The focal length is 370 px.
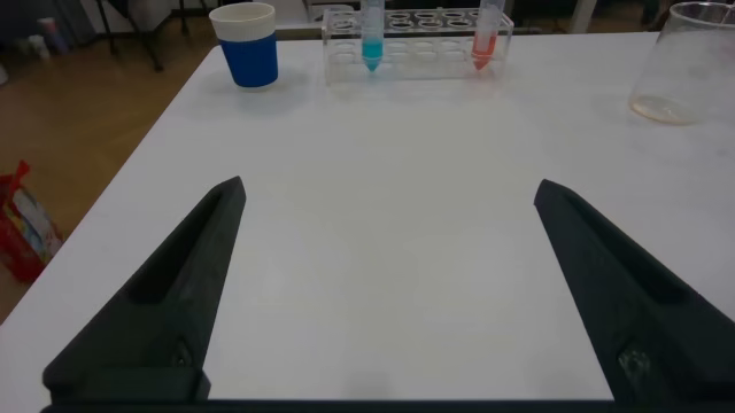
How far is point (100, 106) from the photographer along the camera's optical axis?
1.977 meters

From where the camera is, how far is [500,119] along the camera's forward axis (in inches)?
16.77

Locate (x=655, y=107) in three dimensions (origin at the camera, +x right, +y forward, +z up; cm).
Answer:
(32.5, 40.6, 10.9)

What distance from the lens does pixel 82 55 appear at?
2.503m

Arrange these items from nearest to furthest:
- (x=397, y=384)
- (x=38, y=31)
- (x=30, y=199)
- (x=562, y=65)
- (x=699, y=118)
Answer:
(x=397, y=384) < (x=699, y=118) < (x=562, y=65) < (x=30, y=199) < (x=38, y=31)

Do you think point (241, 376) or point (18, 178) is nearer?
point (241, 376)

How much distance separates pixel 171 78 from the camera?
2.200 m

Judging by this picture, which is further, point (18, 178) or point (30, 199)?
point (30, 199)

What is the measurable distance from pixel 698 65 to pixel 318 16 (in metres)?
2.035

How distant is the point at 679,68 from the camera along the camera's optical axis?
1.227 ft

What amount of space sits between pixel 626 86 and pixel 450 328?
44.1 cm

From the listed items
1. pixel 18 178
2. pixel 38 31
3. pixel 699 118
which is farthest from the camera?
pixel 38 31

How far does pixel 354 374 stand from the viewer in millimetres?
223

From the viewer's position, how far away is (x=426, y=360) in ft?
0.749

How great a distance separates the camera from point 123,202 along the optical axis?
0.337 metres

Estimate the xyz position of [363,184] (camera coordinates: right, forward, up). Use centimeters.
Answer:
(0.2, 34.9, 2.0)

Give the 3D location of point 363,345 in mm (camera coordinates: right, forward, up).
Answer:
(1, 236, -90)

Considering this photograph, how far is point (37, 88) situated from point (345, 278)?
275.6 centimetres

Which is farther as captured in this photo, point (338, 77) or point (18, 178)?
point (18, 178)

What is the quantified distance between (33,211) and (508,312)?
135.6cm

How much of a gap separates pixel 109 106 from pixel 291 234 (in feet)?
7.169

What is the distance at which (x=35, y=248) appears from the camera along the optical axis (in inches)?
42.10

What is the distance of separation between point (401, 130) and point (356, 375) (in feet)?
0.889
